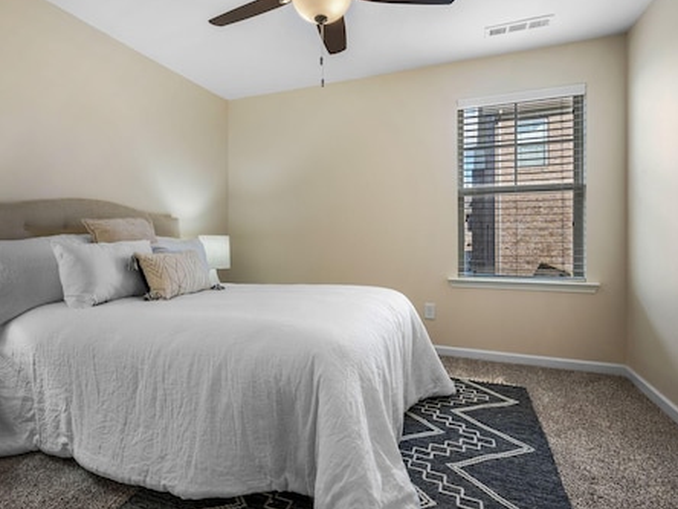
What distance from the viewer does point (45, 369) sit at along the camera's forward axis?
5.88 ft

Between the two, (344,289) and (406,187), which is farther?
(406,187)

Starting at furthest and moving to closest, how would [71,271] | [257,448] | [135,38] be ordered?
[135,38] > [71,271] > [257,448]

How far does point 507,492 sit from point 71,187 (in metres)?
2.98

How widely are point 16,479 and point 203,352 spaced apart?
109 centimetres

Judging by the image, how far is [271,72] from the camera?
3612 mm

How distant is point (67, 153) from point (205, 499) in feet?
7.51

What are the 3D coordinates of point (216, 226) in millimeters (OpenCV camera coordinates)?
(-1310, -296, 4225)

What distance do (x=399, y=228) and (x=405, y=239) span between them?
0.11 m

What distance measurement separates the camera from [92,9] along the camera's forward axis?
2491 mm

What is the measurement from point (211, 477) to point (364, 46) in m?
3.02

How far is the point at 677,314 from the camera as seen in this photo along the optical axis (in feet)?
8.33

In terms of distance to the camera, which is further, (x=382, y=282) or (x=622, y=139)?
(x=382, y=282)

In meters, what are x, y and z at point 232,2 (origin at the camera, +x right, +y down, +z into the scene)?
(-0.68, -1.60, 2.47)

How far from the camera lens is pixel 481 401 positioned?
2739 millimetres

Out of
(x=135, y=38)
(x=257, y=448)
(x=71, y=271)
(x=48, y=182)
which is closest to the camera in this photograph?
(x=257, y=448)

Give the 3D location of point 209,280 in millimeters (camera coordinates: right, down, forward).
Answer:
(-867, 168, 2681)

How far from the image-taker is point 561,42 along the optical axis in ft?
10.7

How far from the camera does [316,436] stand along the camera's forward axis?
144 cm

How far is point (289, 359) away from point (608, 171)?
300 cm

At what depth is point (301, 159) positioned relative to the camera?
411 centimetres

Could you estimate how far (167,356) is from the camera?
5.23 feet

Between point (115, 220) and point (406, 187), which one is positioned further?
point (406, 187)
